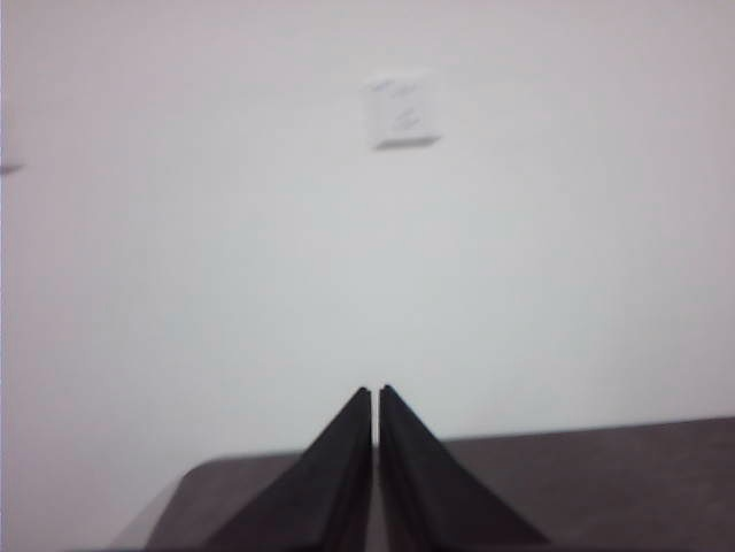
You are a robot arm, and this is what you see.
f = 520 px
Point (170, 465) — depth?
[A] 781 millimeters [B] 1592 millimeters [C] 383 millimeters [D] 188 millimeters

[A]

How far from the camera would you say point (167, 474) is?
[A] 361 millimeters [B] 167 millimeters [C] 782 millimeters

[C]

Say how far point (476, 436) is from point (170, 465).
[A] 464 millimeters [B] 233 millimeters

[A]

